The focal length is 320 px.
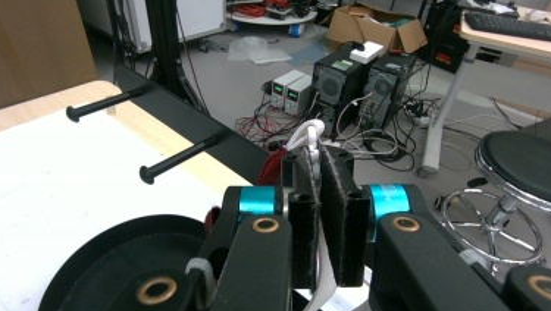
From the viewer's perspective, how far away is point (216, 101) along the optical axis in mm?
1796

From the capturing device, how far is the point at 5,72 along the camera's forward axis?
4.983ft

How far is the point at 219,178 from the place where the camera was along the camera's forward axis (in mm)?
415

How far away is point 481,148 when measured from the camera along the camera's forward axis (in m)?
0.91

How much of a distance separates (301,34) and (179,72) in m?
1.70

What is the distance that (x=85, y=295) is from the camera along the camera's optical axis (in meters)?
0.28

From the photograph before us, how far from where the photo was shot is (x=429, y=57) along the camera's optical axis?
2423 mm

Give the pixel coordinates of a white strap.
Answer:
(309, 143)

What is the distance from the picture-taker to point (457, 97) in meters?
2.08

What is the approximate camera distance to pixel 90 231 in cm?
32.9

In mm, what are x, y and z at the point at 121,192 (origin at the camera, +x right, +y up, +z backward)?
(-178, -44, -371)

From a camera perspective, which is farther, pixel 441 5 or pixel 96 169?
pixel 441 5

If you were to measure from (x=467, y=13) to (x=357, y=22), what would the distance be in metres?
1.25

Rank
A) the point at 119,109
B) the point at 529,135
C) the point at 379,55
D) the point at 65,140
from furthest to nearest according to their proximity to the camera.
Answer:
the point at 379,55 → the point at 529,135 → the point at 119,109 → the point at 65,140

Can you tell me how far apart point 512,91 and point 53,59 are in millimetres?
2208

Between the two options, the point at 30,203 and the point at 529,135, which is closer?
the point at 30,203

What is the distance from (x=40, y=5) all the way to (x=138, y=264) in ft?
5.67

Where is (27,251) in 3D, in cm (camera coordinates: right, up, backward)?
(-23.7, -9.2, -30.5)
